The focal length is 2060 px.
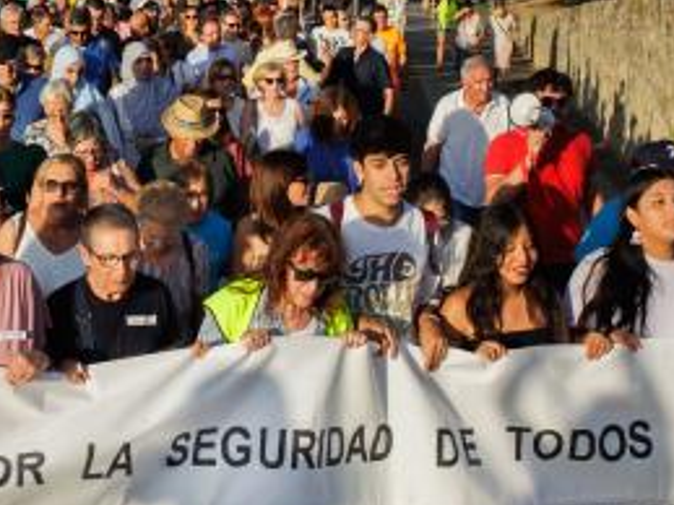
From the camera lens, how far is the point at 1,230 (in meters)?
7.85

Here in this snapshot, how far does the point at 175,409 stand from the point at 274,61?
803 cm

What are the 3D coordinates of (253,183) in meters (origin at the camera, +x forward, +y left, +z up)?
(8.85, 0.36, 0.30)

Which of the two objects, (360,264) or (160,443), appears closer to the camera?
(160,443)

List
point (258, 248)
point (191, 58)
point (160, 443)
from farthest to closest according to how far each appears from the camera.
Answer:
point (191, 58), point (258, 248), point (160, 443)

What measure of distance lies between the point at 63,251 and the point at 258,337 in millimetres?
1739

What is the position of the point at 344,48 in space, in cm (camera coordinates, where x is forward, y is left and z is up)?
(2073, -8, 205)

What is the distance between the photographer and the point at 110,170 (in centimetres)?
935

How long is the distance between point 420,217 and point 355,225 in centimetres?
30

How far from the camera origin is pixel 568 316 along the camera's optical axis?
279 inches

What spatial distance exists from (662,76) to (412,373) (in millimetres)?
11990

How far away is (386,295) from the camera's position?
300 inches

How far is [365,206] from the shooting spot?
785 cm

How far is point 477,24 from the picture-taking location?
31.9 metres

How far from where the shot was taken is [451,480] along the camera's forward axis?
6228 mm

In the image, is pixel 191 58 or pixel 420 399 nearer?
pixel 420 399

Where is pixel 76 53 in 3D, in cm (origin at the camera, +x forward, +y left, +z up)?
(1520, 192, 147)

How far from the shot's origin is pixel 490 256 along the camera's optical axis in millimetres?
6676

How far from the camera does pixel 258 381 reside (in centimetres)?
613

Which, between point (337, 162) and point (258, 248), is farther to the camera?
point (337, 162)

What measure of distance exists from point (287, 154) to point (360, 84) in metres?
9.02

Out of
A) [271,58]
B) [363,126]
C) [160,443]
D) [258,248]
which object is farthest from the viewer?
[271,58]

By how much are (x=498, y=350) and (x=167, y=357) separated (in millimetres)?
1000
